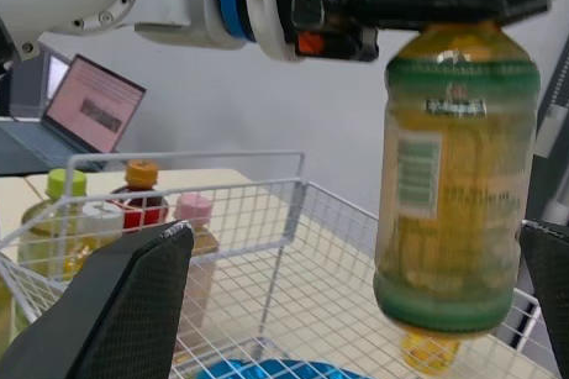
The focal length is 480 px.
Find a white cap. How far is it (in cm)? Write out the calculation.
Position in the image: (101, 216)
Endpoints: (81, 216), (124, 221)
Span in the image = √((124 - 81)² + (221 - 216)²) = 43 px
Real span ≈ 2.9 cm
Depth = focal length × real span / span in the image = 480 × 2.9 / 43 = 32.4 cm
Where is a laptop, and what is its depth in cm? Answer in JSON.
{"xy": [88, 115], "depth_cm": 110.0}
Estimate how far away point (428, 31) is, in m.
0.17
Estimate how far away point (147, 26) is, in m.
0.23
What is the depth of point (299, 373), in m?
0.32
